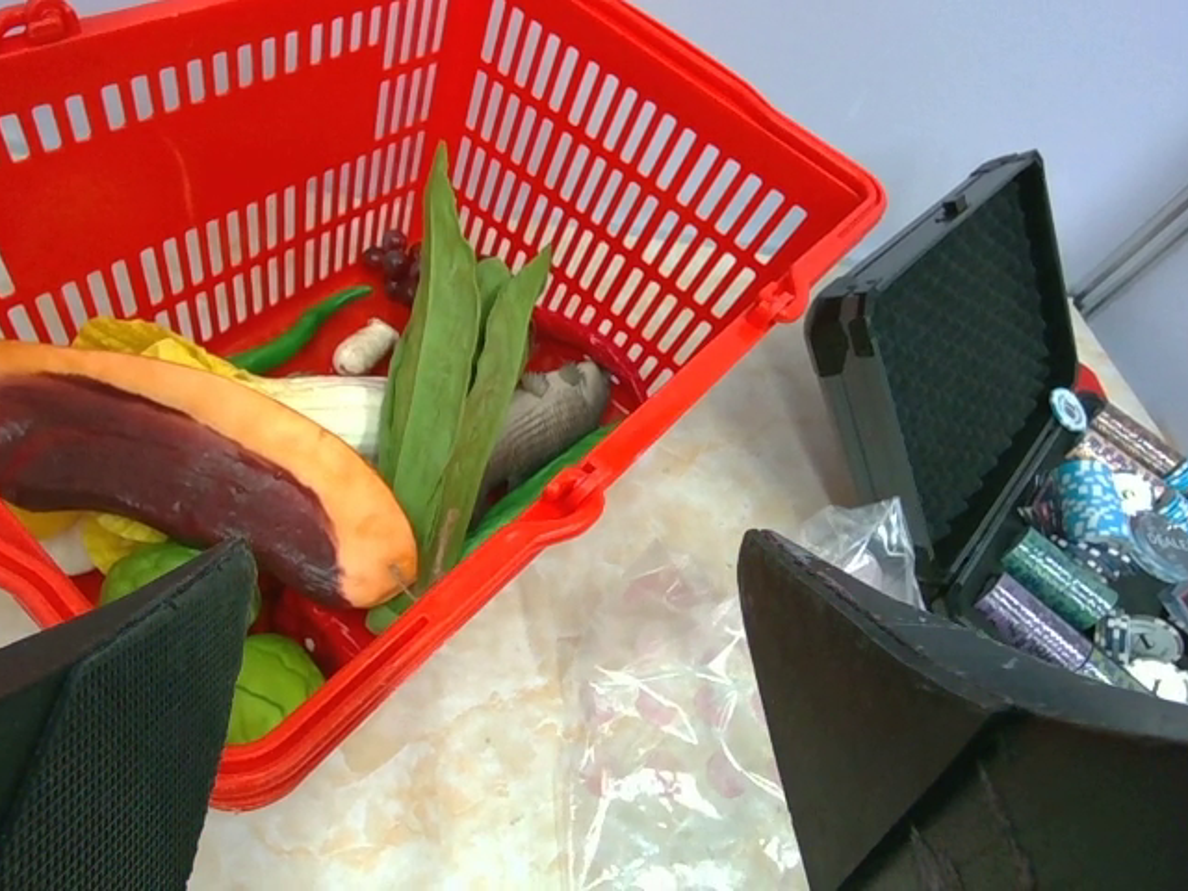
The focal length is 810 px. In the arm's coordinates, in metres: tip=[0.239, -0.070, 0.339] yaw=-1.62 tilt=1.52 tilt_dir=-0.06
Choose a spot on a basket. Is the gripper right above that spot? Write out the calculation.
Basket: at (145, 162)
Going straight down, the gripper lands at: (347, 864)
Offset right in the picture ≈ -0.156 m
Offset up in the picture ≈ 0.292 m
Picture right, in the arm's axes = (cos(yaw), sin(yaw)) = (cos(-1.62), sin(-1.62)) = (-0.049, -0.999)
Picture up, in the arm's axes = (-sin(yaw), cos(yaw)) = (0.999, -0.049)
Move = offset right * picture right + offset up * picture up = -0.156 * (-0.049, -0.999) + 0.292 * (0.999, -0.049) = (0.299, 0.142) m
Target = tip + move = (0.239, -0.070) + (0.299, 0.142) = (0.538, 0.072) m
Length of the move = sqrt(0.299^2 + 0.142^2) = 0.331 m
Lined up (within 0.02 m)? 0.331 >= 0.02, so no
